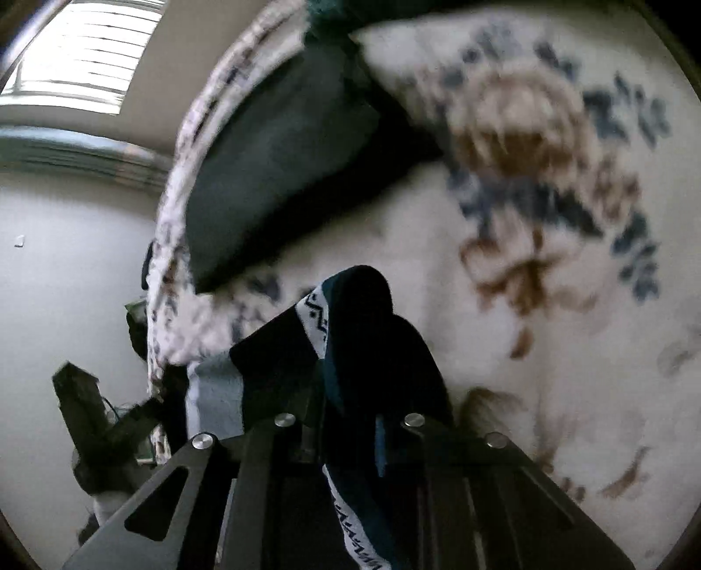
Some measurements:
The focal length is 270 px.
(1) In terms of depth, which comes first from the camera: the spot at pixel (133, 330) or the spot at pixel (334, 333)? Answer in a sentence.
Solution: The spot at pixel (334, 333) is nearer.
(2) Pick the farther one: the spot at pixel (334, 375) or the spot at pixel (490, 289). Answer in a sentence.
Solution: The spot at pixel (490, 289), it's more distant.
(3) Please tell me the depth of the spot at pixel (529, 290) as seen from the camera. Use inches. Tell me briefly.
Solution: About 4.1 in.
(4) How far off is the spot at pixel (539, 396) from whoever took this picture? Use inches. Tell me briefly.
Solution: 3.6 in, roughly.
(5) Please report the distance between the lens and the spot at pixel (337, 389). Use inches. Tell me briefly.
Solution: Maybe 3.8 in.
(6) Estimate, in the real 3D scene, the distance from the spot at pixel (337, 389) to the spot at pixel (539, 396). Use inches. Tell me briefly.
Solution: About 3.6 in.
